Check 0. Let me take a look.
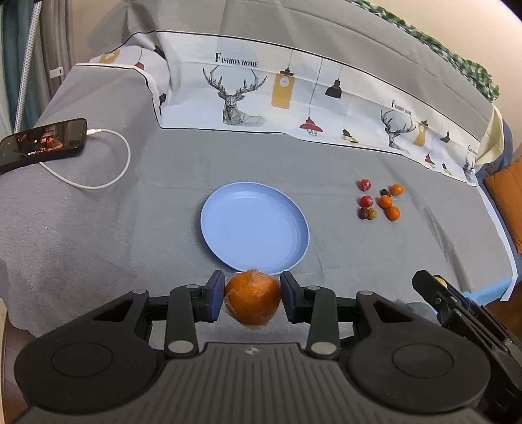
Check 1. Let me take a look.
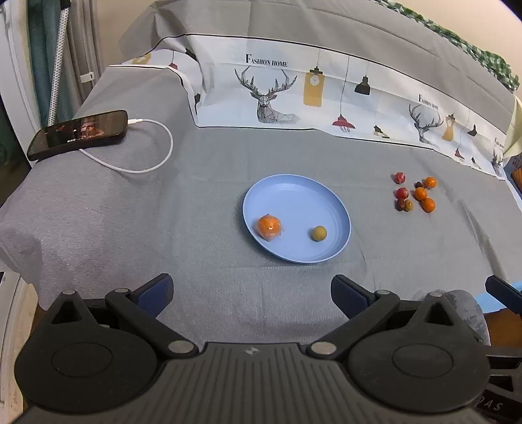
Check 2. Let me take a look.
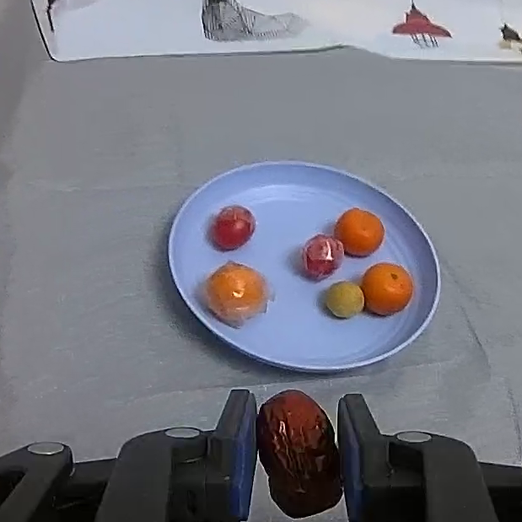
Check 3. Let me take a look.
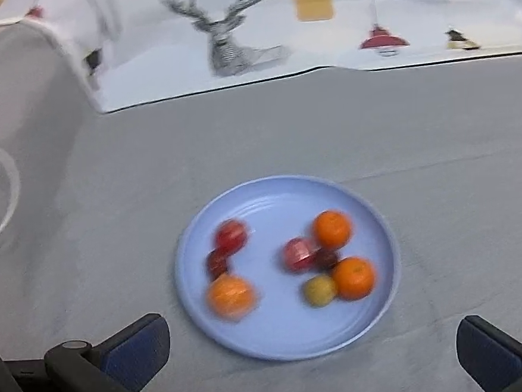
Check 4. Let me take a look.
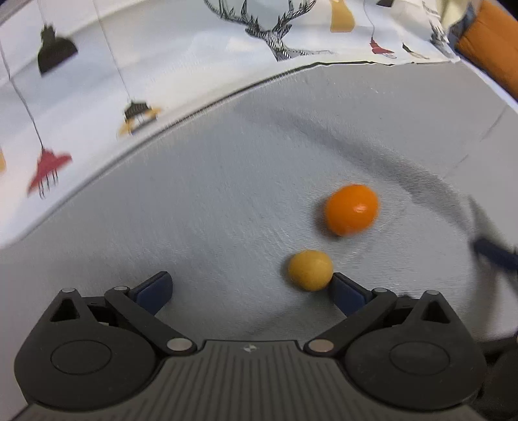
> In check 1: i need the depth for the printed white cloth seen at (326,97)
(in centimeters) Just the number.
68.1
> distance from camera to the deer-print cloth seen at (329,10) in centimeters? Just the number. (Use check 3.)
67.1
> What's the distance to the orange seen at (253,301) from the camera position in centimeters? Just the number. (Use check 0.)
12.0
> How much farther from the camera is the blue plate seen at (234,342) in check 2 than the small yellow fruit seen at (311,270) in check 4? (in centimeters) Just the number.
26.0
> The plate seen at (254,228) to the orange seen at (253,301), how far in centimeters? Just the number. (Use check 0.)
32.7
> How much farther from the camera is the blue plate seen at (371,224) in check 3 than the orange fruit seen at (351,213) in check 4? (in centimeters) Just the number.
28.2
